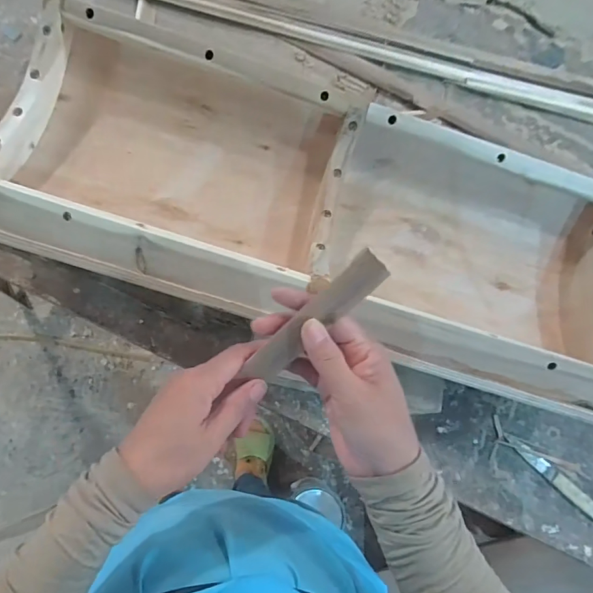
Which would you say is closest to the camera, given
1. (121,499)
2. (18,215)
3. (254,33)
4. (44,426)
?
(121,499)

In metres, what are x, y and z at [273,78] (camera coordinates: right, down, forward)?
(-0.030, -0.236, 0.523)

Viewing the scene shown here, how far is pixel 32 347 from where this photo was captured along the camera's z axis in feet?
3.852

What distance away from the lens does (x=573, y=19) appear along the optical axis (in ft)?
2.412

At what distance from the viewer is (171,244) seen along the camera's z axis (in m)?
0.394

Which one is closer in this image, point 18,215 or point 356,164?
point 18,215

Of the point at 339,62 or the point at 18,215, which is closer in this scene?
the point at 18,215

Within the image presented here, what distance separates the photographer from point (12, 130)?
44.0 cm

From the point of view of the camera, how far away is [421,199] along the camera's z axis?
597mm

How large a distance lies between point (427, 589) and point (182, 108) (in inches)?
21.24

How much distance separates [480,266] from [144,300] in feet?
1.369

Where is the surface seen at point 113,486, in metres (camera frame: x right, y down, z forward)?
(-0.113, 0.118, 0.246)

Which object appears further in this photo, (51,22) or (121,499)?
(51,22)

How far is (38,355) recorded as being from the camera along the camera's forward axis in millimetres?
1172

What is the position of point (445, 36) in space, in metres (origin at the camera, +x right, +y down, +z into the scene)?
(0.197, -0.351, 0.696)

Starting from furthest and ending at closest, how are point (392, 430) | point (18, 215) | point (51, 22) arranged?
point (51, 22) > point (18, 215) > point (392, 430)

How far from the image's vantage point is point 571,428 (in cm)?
58.0

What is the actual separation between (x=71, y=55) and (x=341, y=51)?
0.340 m

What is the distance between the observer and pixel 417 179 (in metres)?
0.590

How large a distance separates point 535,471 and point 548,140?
1.452ft

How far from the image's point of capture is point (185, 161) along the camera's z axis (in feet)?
1.743

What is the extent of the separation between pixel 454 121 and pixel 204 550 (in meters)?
0.595

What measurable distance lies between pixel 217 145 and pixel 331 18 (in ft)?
0.809
